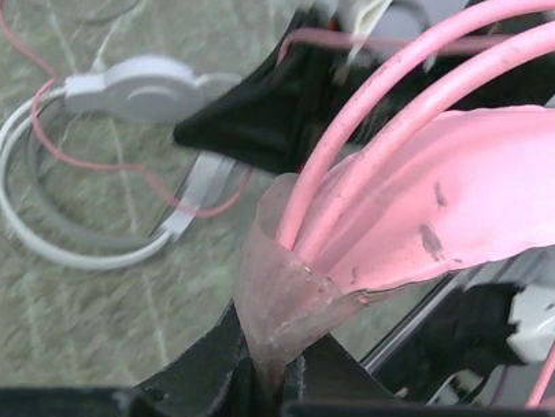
Query: Which is closest to the camera between the point at 56,247 and the point at 76,2?
Result: The point at 56,247.
Query: what is distance of the point at 337,254 to the camera
Result: Around 102mm.
Query: How far back from the lens is the point at 93,3?
Result: Around 628mm.
